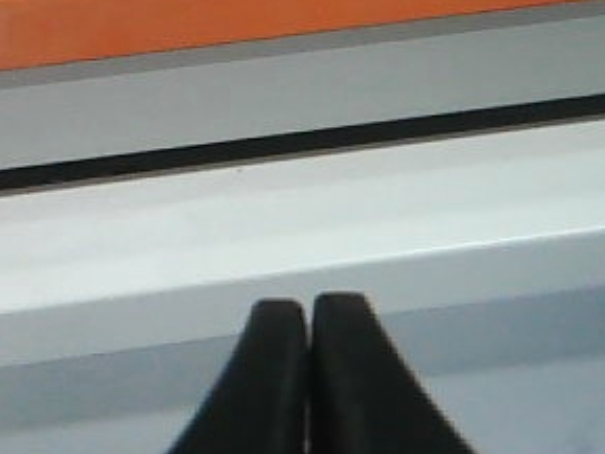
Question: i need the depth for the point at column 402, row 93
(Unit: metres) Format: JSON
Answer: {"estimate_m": 0.337}

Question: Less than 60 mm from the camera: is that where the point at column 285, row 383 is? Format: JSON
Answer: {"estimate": false}

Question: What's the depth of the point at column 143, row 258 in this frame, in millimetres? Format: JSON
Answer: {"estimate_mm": 308}

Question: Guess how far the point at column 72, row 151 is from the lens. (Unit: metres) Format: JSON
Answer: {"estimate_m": 0.339}

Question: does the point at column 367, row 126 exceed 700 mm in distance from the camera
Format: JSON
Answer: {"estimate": false}

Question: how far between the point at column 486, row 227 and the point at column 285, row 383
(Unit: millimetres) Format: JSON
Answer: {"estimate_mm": 216}

